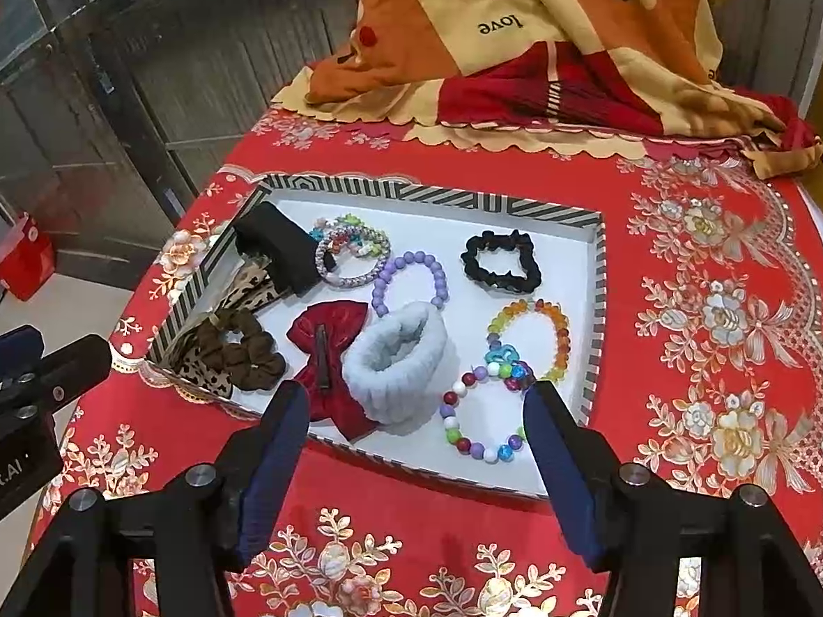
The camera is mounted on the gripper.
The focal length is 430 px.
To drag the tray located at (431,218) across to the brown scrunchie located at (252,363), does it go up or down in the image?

Down

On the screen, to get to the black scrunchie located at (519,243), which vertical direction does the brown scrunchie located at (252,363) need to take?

Up

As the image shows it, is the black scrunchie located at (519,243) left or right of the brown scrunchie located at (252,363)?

Right

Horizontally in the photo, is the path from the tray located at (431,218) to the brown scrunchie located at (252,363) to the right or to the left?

Left

